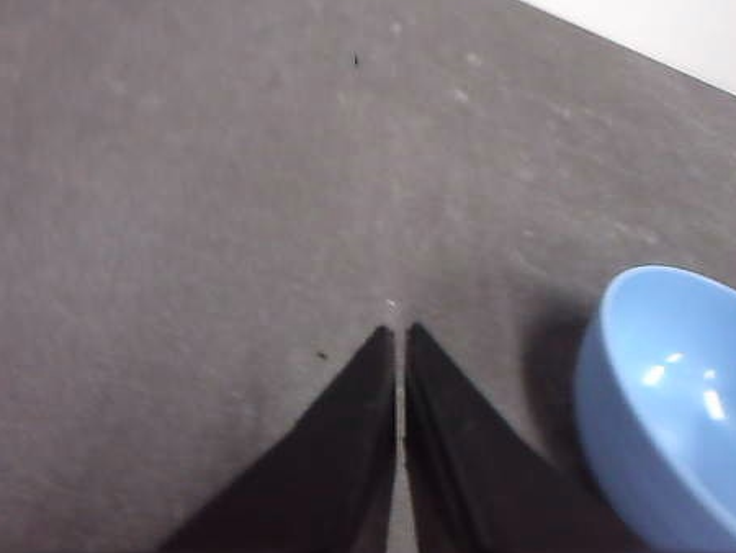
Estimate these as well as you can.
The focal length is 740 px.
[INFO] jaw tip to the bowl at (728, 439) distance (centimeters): 25.2
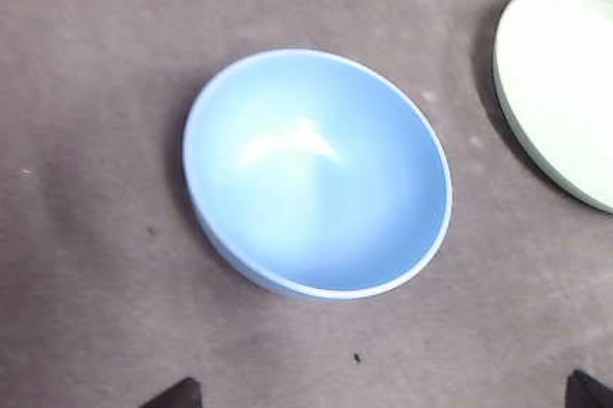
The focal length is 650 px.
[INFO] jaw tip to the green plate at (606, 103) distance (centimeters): 43.7
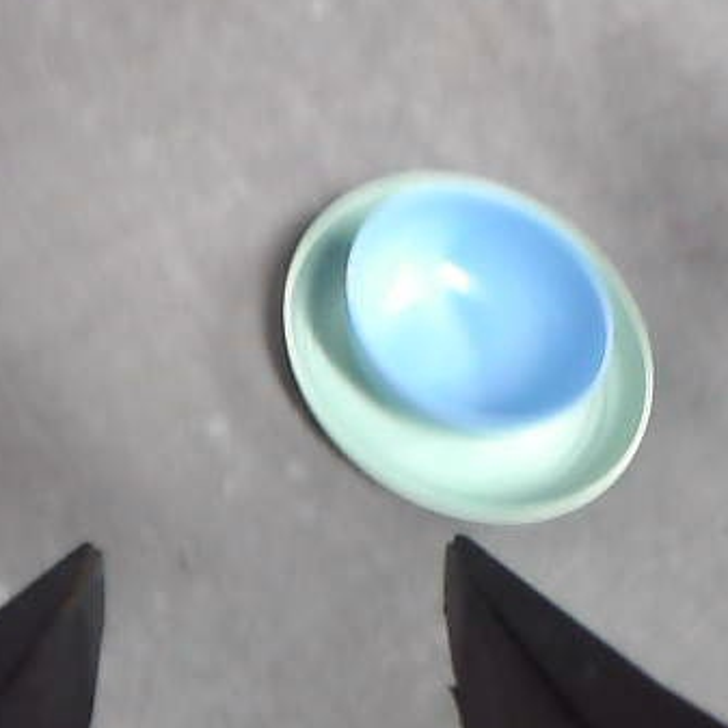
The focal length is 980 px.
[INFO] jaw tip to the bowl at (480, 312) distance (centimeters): 42.8
